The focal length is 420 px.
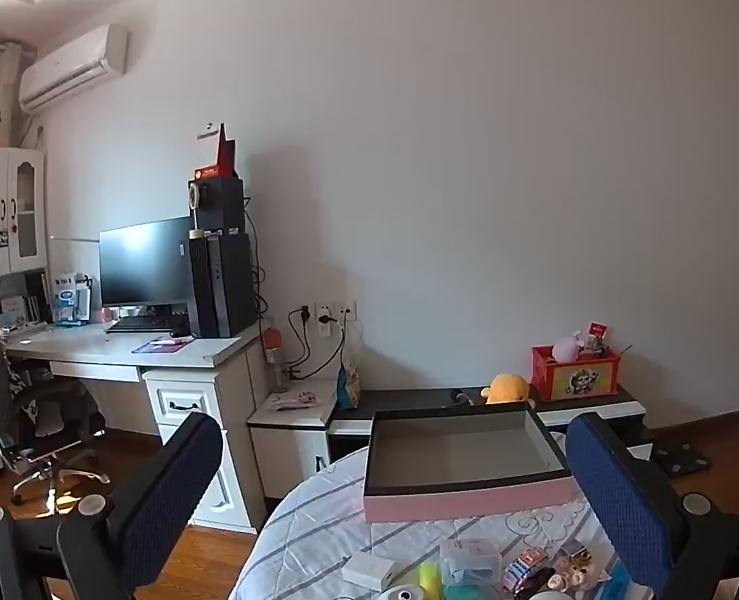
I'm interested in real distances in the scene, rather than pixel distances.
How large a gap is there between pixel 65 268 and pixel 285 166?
4.800 ft

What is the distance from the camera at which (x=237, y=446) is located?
1.34 meters

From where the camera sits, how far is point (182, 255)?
140.5cm

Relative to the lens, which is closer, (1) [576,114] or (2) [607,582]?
(2) [607,582]

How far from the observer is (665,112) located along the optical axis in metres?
1.41

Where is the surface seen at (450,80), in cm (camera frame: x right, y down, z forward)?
(32.7, -91.2, 153.0)

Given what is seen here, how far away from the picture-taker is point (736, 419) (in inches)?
61.58

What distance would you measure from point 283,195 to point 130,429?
1.60 metres

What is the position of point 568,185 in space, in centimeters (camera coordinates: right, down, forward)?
(82.2, -47.6, 153.5)

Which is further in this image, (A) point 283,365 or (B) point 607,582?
(A) point 283,365

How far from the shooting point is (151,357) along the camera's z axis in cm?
128.5

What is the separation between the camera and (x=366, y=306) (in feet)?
5.60

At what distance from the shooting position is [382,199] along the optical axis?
1636mm

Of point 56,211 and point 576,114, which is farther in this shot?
point 56,211

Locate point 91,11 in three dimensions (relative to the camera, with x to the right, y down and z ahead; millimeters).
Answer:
(-1705, -1714, 1612)

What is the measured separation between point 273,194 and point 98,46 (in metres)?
1.33

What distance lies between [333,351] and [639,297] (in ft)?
4.51

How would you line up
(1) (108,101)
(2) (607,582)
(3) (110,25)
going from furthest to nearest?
(1) (108,101) > (3) (110,25) > (2) (607,582)

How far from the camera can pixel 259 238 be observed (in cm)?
171.7

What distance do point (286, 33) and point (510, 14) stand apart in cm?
100.8

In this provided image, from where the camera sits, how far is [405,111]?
1.57 metres

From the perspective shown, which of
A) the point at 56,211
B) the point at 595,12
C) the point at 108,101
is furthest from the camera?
the point at 56,211

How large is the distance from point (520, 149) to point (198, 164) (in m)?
1.28
